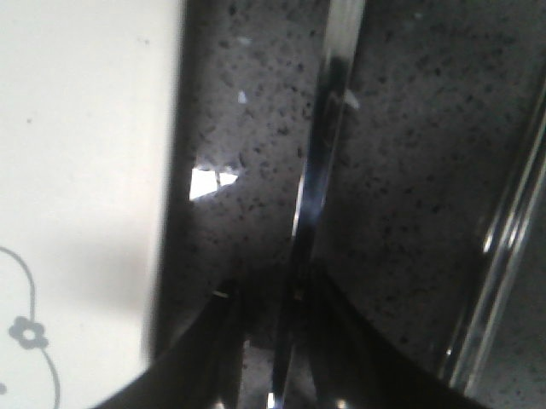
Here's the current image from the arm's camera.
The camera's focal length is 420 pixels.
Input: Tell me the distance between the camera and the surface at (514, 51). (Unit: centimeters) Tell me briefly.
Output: About 10.9 cm.
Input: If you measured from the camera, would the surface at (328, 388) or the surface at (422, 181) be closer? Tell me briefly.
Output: The surface at (328, 388) is closer.
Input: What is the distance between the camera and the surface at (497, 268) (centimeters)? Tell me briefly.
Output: 12.2 cm or so.
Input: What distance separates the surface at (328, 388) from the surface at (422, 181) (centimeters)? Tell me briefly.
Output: Around 6.0 cm, point to point.
